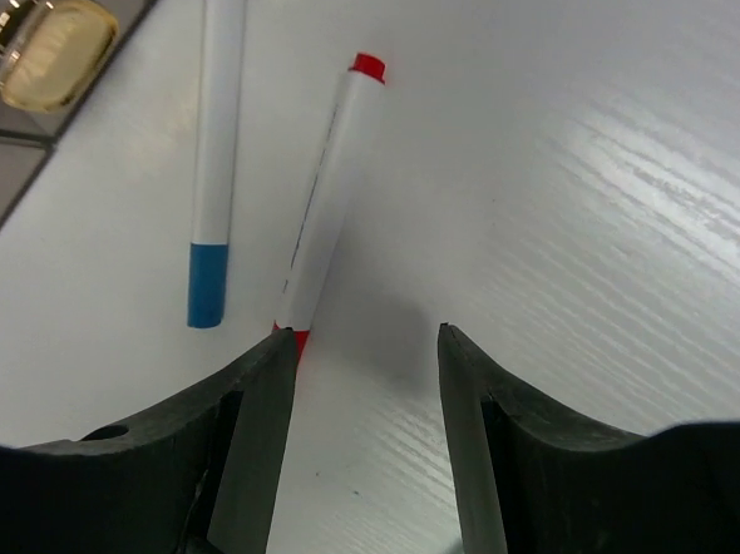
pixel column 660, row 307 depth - 15.1 cm
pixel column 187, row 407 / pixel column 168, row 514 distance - 2.7 cm
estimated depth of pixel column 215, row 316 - 17.9 cm
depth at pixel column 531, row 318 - 15.9 cm
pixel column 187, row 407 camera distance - 8.8 cm
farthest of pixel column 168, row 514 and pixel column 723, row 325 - pixel column 723, row 325
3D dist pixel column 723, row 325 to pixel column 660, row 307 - 1.9 cm
